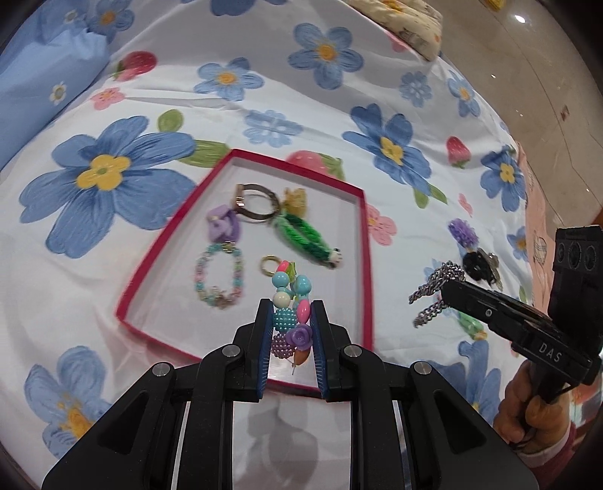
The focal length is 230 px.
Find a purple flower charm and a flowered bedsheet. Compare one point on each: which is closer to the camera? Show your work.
Purple flower charm: at (225, 228), depth ≈ 24.4 cm
Flowered bedsheet: at (302, 82), depth ≈ 42.3 cm
Depths: 24.4 < 42.3
Answer: purple flower charm
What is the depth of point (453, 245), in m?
0.387
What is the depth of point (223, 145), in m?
0.339
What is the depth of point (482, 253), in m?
0.386
